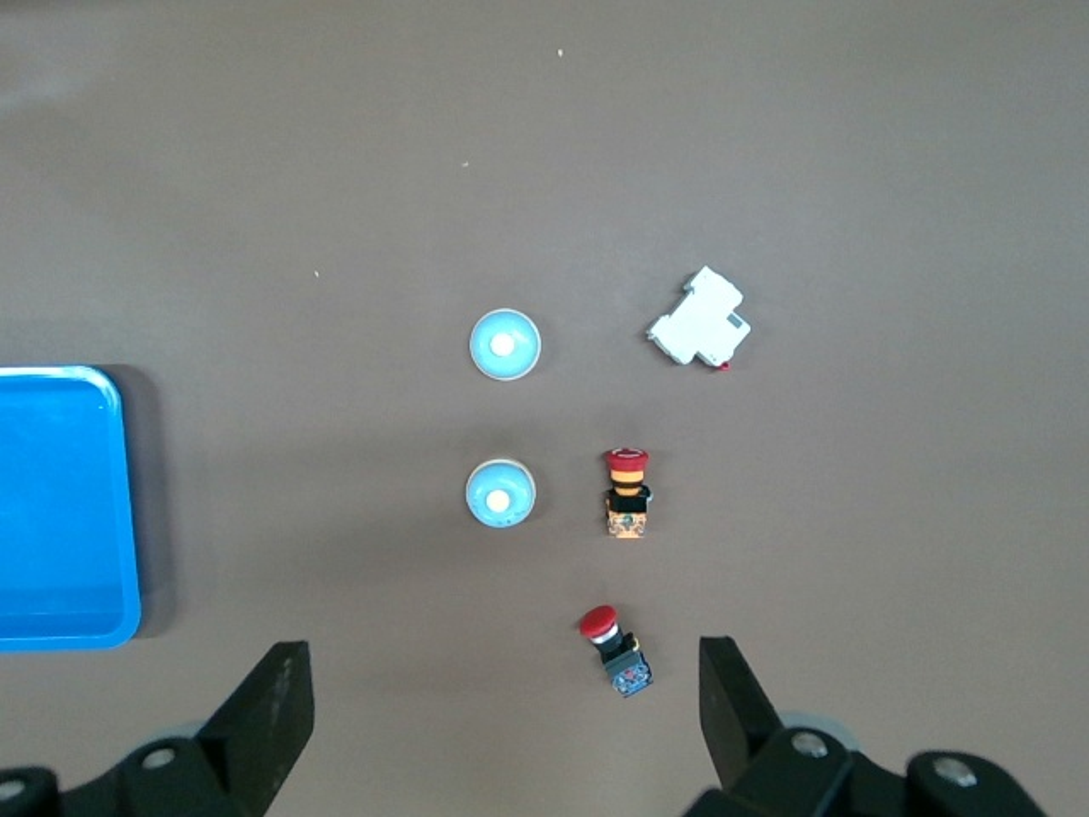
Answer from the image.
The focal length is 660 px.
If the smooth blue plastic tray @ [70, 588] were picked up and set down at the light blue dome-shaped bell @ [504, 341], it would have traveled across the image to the right.
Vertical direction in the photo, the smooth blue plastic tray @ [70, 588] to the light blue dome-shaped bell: up.
